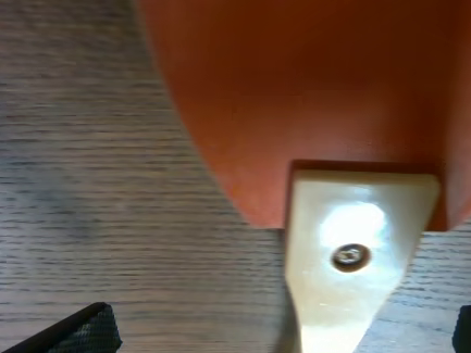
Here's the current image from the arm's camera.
how far sideways is the wooden handle seen at (361, 213) from the tool tip
Answer in a sentence. -> The sideways correction needed to align the end effector with the wooden handle seen at (361, 213) is 1.9 centimeters to the right.
How far does the camera sit from the wooden handle seen at (361, 213)? Answer in a sentence. -> The camera is separated from the wooden handle seen at (361, 213) by 8.5 centimeters.
Up or down relative to the camera picture to get the arm pointing at the wooden handle seen at (361, 213)? Answer in a sentence. -> Seen from the hand camera, aiming at the wooden handle seen at (361, 213) calls for a shift up.
